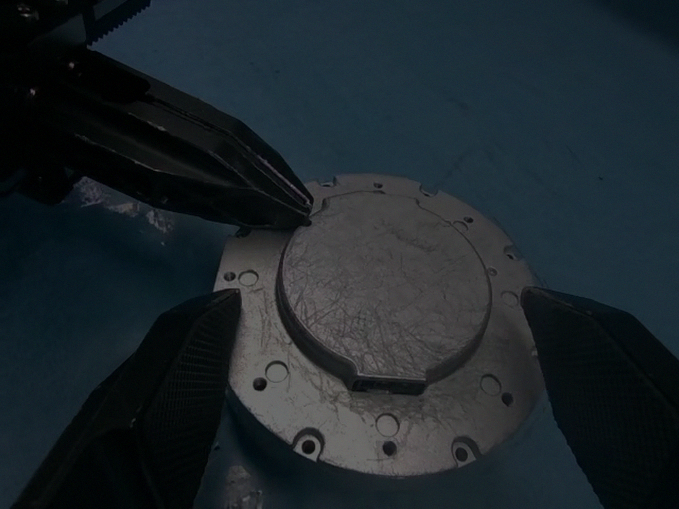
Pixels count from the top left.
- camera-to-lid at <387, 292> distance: 103 millimetres
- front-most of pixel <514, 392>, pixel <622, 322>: pixel <622, 322>
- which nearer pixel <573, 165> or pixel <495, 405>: pixel <495, 405>
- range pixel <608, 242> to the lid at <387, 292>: 153 millimetres
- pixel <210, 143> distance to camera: 106 millimetres
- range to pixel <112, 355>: 126 millimetres
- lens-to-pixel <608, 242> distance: 199 millimetres
